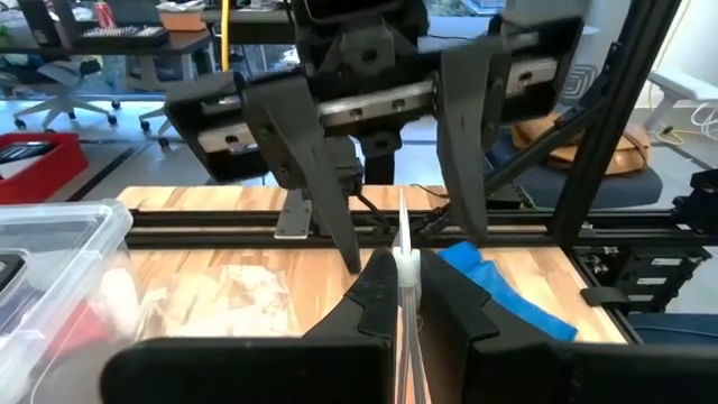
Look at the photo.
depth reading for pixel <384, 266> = 9.1 centimeters
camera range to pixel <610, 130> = 45.9 centimeters
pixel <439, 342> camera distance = 7.1 centimeters
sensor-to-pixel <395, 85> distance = 16.5 centimeters
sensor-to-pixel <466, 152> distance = 13.7 centimeters
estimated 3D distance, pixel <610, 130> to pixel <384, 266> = 49.5 centimeters
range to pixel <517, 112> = 18.6 centimeters
